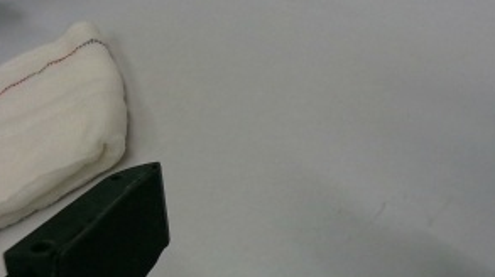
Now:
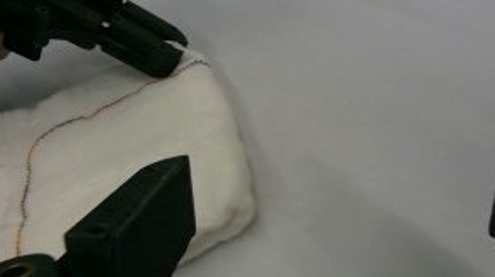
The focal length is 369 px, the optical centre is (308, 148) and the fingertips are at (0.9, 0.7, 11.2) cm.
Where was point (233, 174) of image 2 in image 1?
[104, 119]
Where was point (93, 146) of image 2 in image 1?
out of view
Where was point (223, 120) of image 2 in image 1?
[108, 83]
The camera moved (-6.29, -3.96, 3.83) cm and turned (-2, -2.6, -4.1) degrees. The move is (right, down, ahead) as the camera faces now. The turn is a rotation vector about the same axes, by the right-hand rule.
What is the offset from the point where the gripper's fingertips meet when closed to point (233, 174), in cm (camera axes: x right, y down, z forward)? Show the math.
In image 1: (104, 119)
Lens distortion: small
Without the rotation = (104, 119) rotated by (2, 2.6, 4.1) degrees = (128, 93)
Shift in x = 128 − 233 = -105 px
Pixels from centre = 128 − 308 = -180 px
Depth = (focal length × move right − pixels from centre × move ahead) / shift = (369 × (-6.29) − (-180) × 3.83) / (-105) = (-2321.01 − (-689.4)) / (-105) = -1631.61 / (-105) = 15.5 cm
Right of the camera = (x − centre x) × depth / focal length = (233 − 308) × 15.5 / 369 = -3.2 cm
Down from the camera = (y − centre y) × depth / focal length = (174 − 148) × 15.5 / 369 = 1.1 cm
Offset = (right, down, depth) − fingertips = (-3.2, 1.1, 15.5) − (0.9, 0.7, 11.2) = (-4.1, 0.4, 4.3) cm
Would the fingertips close on that exact spot? no
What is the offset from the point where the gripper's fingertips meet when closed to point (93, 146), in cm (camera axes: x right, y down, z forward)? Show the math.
In image 1: out of view, so can't triangulate
Estimated depth ≈ 18.4 cm
Right of the camera = (x − centre x) × depth / focal length = (93 − 308) × 18.4 / 369 = -10.7 cm
Down from the camera = (y − centre y) × depth / focal length = (146 − 148) × 18.4 / 369 = -0.1 cm
Offset = (right, down, depth) − fingertips = (-10.7, -0.1, 18.4) − (0.9, 0.7, 11.2) = (-11.6, -0.8, 7.2) cm
Would the fingertips close on that exact spot? no
